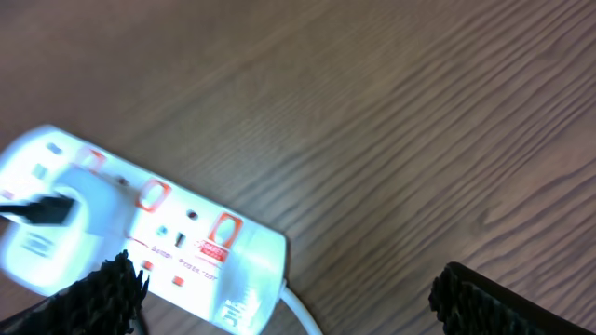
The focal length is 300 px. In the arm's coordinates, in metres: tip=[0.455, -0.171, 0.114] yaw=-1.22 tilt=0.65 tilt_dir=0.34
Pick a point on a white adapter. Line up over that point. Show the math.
White adapter: pixel (209, 255)
Going straight down, the gripper lands at: (295, 252)
Error right in the image: about -0.053 m
Error up in the image: about -0.001 m
Image right, in the arm's axes = (cos(yaw), sin(yaw)) = (cos(-1.22), sin(-1.22)) = (0.344, -0.939)
Image up, in the arm's axes = (-sin(yaw), cos(yaw)) = (0.939, 0.344)
Move = error right * image right + error up * image up = -0.053 * (0.344, -0.939) + (-0.001) * (0.939, 0.344) = (-0.019, 0.049) m
Goal = tip + move = (0.455, -0.171) + (-0.019, 0.049) = (0.436, -0.122) m
Distance to move = sqrt((-0.019)^2 + 0.049^2) = 0.053 m
Lined up before the move (within 0.02 m)? 0.053 >= 0.02, so no
